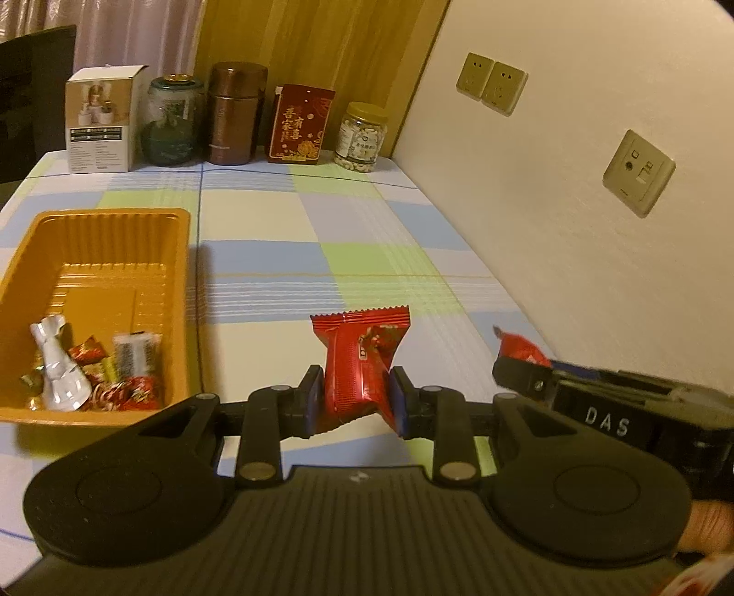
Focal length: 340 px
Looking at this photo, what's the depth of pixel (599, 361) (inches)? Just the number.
15.4
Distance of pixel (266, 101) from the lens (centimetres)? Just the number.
63.0
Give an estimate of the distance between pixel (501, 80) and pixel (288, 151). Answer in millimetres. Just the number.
442
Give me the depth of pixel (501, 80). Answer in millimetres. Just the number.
501
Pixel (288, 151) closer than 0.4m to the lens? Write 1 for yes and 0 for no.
0
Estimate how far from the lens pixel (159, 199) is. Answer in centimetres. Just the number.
47.7
